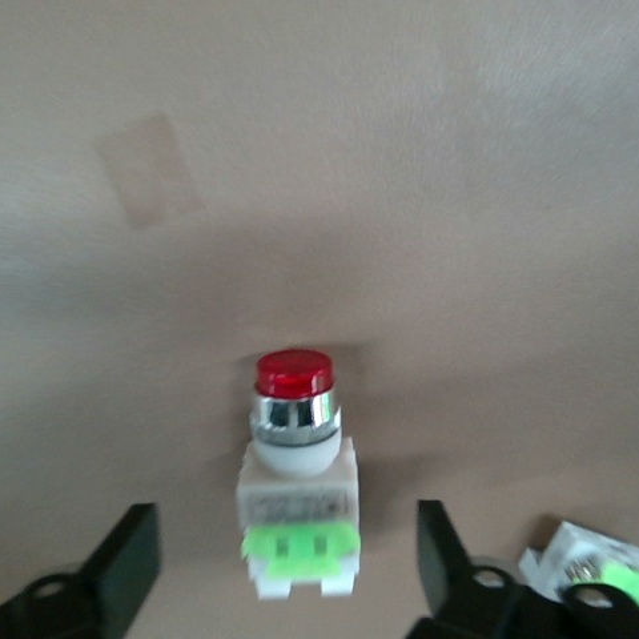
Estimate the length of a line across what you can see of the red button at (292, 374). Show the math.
Actual span ~ 2.2 cm
Endpoints: (257, 374), (332, 374)
Span in the image = 332 - 257 = 75 px
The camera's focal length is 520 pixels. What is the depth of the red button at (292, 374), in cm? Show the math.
Depth = focal length * actual span / span in the image = 520 * 2.2 / 75 = 15.3 cm
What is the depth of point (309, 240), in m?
0.161
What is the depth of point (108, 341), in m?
0.168
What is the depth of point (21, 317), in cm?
16.5
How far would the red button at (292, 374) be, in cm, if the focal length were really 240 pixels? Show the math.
Depth = focal length * actual span / span in the image = 240 * 2.2 / 75 = 7.0 cm
